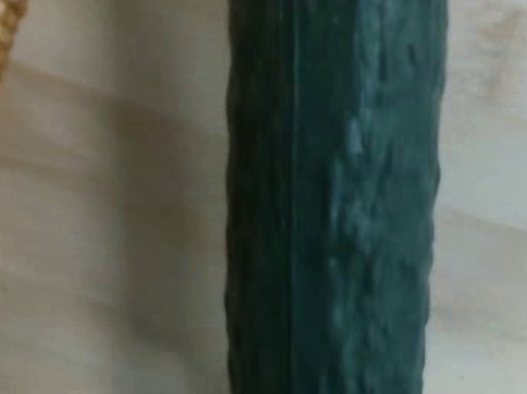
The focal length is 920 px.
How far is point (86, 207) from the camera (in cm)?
21.9
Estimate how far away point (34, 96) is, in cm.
21.5
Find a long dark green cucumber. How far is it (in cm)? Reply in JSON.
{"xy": [337, 41], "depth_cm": 12.6}
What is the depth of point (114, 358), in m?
0.22
